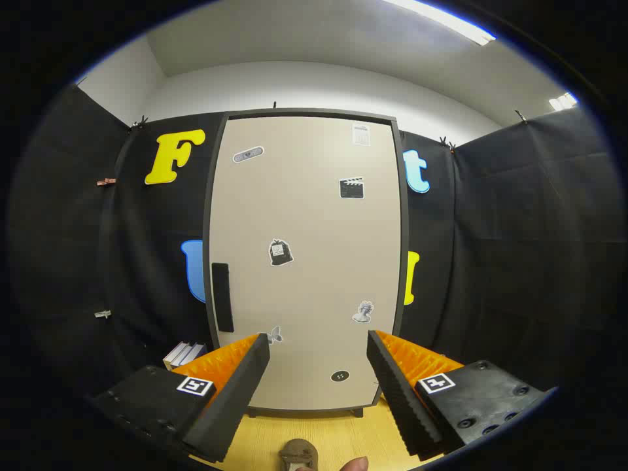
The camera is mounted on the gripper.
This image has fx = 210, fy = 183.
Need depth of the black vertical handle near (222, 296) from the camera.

34.6 cm

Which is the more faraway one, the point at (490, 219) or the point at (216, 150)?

the point at (490, 219)

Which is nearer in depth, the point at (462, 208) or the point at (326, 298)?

the point at (326, 298)

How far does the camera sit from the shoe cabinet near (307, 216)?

36.6 cm

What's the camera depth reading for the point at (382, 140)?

37.8 cm

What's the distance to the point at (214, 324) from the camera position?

34.5 cm

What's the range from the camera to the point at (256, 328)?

35.1 cm

